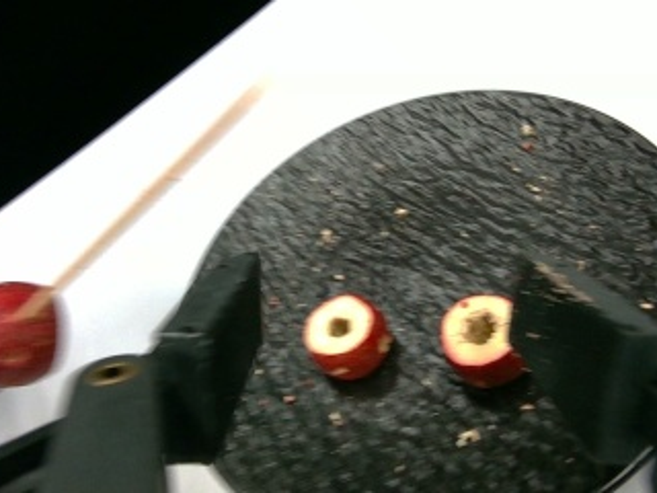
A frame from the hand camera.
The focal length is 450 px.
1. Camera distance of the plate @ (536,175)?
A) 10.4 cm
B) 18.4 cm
B
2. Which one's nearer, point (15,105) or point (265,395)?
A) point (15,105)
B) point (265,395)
B
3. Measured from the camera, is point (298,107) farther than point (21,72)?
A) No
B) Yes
A
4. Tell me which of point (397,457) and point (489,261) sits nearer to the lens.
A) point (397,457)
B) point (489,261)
A
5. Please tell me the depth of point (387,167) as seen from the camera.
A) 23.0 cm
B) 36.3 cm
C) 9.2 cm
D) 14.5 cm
A
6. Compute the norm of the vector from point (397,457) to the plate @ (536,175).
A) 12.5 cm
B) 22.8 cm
A
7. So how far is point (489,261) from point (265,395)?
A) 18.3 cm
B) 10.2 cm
B
